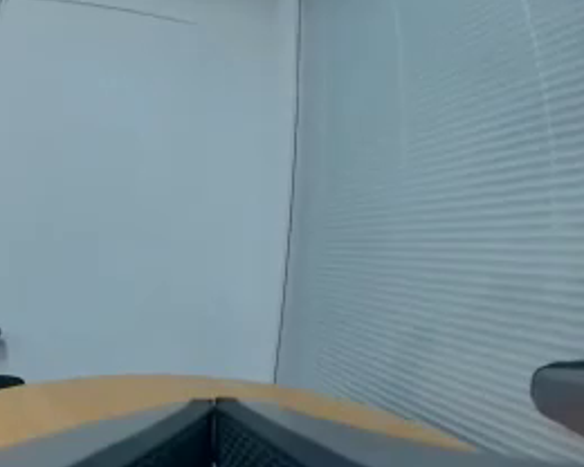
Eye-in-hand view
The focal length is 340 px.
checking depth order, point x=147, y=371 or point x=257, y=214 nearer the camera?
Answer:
point x=147, y=371
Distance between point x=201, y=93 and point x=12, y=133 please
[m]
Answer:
0.85
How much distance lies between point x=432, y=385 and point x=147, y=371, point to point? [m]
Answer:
1.10
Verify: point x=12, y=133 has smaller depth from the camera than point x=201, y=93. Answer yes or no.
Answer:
Yes.
